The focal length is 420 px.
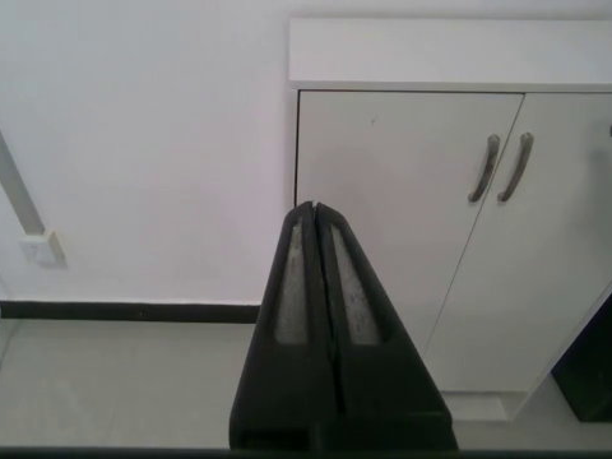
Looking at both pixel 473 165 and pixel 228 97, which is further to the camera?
pixel 228 97

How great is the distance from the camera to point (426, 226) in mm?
493

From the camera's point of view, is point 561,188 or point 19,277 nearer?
point 561,188

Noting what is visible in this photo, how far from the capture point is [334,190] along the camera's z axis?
0.45 meters

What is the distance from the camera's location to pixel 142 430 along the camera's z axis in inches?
30.13

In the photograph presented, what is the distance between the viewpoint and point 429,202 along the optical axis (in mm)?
471

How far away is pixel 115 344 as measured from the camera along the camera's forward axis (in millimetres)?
891

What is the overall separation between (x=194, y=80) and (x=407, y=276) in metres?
0.41

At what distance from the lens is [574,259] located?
1.769 ft

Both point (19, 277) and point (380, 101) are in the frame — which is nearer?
point (380, 101)

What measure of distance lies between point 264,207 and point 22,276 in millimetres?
554

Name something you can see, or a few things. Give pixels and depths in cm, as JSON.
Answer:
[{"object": "cabinet", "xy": [409, 230], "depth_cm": 49.5}]

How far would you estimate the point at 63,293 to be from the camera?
885 mm

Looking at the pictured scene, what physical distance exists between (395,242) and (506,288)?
0.18 meters

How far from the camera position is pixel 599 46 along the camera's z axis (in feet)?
1.62

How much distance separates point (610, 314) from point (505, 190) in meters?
0.44

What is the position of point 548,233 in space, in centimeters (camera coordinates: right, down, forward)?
(28.7, 0.5, 51.0)

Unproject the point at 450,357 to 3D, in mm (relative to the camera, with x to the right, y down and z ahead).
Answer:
(229, 204, 675)
